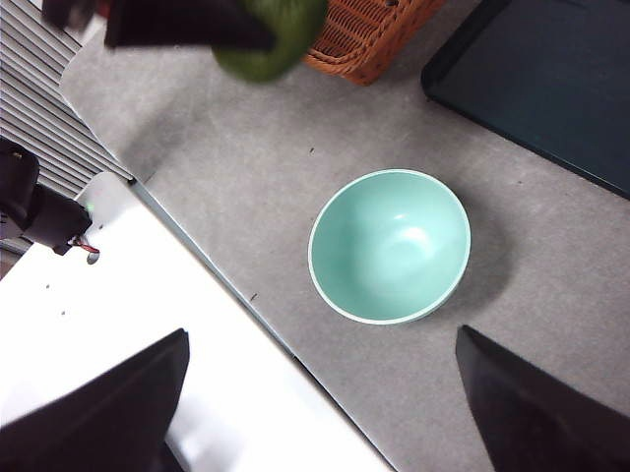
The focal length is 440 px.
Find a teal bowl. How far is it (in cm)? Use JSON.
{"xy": [390, 241], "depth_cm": 37.4}
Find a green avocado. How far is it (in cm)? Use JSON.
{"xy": [296, 20], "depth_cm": 21.8}
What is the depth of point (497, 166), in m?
0.37
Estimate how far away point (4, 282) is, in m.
0.56
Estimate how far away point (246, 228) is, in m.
0.45
